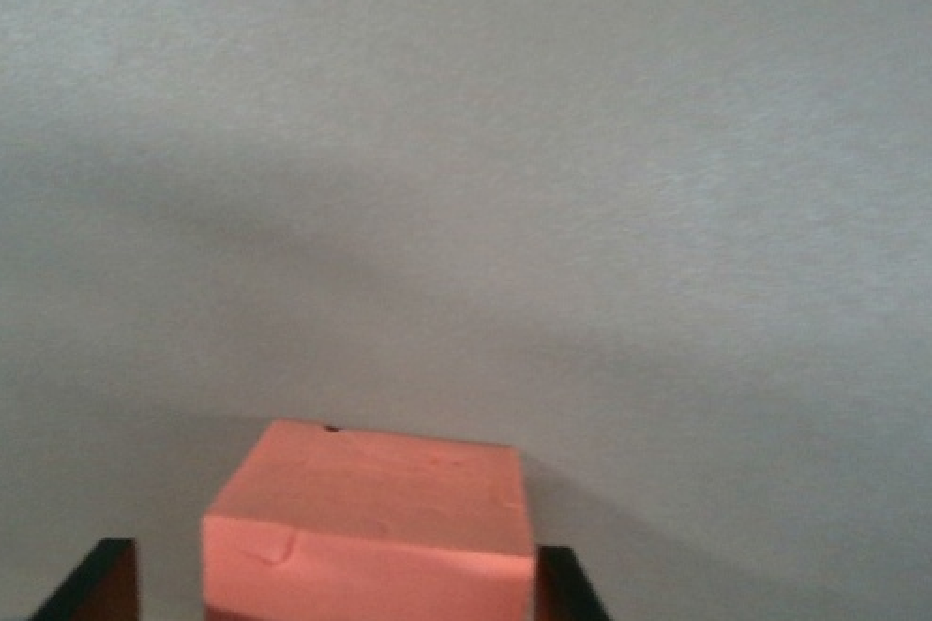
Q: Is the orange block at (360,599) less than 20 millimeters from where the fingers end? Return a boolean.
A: False
